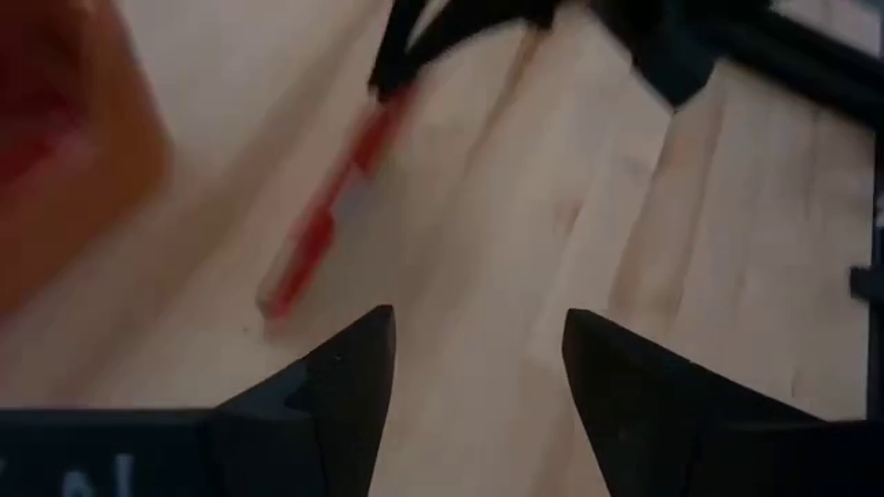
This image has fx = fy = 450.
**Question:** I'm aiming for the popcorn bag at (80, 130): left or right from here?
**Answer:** left

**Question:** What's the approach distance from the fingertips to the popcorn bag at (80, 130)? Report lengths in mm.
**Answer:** ~106 millimetres

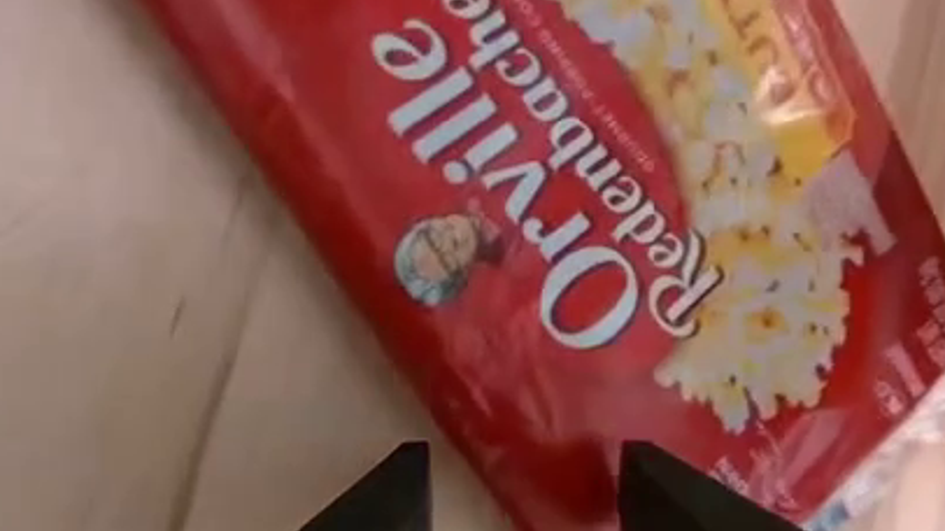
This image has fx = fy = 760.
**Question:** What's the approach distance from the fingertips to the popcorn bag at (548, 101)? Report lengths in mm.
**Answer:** ~16 millimetres

